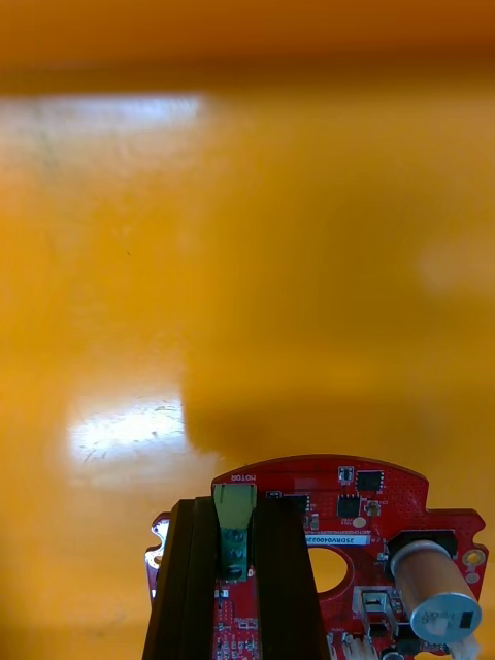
Which of the point at x=208, y=438 and the point at x=341, y=75 is at the greater distance from the camera?
=> The point at x=208, y=438
Based on this photo, what's the distance between the round red circuit board at x=357, y=500 and the point at x=133, y=539?
=> 9.9 centimeters
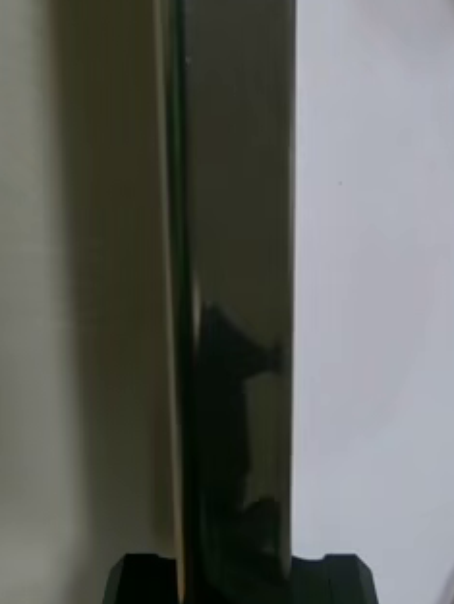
Based on this photo, what's the distance between the point at x=395, y=394 and the point at x=429, y=192?
=> 3.6 centimeters
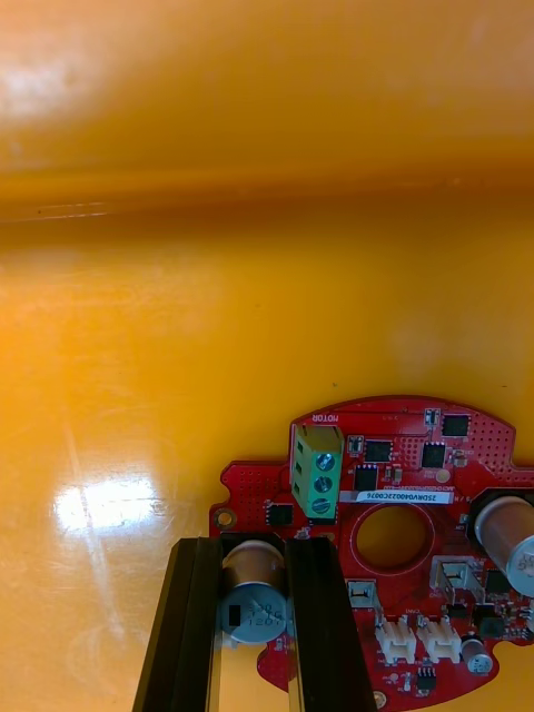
Based on this photo, what's the distance between the point at x=102, y=385 and the point at x=425, y=138?
=> 9.5 centimeters
